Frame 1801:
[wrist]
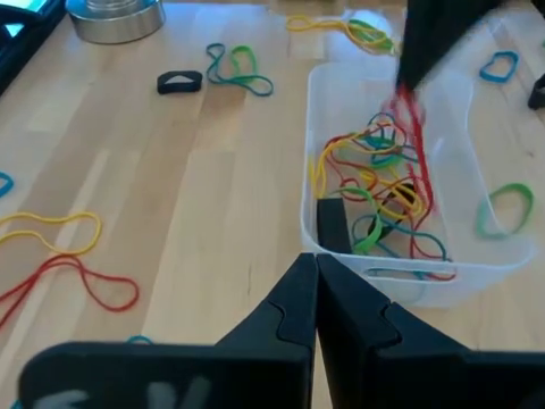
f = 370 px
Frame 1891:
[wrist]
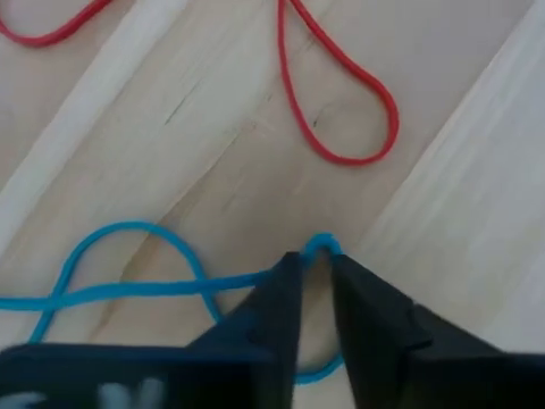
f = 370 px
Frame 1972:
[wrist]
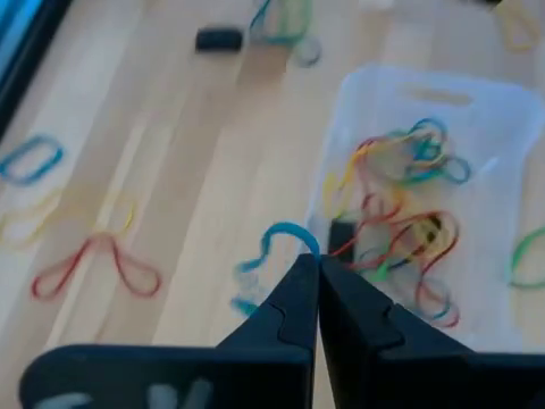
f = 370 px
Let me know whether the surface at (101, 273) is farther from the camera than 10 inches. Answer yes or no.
Yes.
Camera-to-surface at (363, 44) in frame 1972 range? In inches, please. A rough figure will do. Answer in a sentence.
In camera coordinates, the surface at (363, 44) in frame 1972 has a depth of 15 inches.
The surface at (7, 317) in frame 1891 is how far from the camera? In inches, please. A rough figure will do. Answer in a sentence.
In camera coordinates, the surface at (7, 317) in frame 1891 has a depth of 4 inches.
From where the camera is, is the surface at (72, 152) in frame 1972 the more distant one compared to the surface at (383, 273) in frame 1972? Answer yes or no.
Yes.
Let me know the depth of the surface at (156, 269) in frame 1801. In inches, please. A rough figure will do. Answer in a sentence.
The photo places the surface at (156, 269) in frame 1801 at a depth of 12 inches.
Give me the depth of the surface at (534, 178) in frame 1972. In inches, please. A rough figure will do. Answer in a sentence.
Measured from the camera, the surface at (534, 178) in frame 1972 is 12 inches away.
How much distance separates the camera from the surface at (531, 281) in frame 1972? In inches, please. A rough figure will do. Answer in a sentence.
The depth of the surface at (531, 281) in frame 1972 is 11 inches.
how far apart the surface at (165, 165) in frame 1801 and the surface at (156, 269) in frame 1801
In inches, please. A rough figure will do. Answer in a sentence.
The surface at (165, 165) in frame 1801 and the surface at (156, 269) in frame 1801 are 5 inches apart.
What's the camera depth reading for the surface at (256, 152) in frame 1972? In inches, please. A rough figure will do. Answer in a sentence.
Along the camera's viewing axis, the surface at (256, 152) in frame 1972 is 14 inches out.
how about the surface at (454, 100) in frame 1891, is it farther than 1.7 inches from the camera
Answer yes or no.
Yes.
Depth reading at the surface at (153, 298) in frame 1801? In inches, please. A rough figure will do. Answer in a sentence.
Looking through the camera, the surface at (153, 298) in frame 1801 is about 11 inches away.
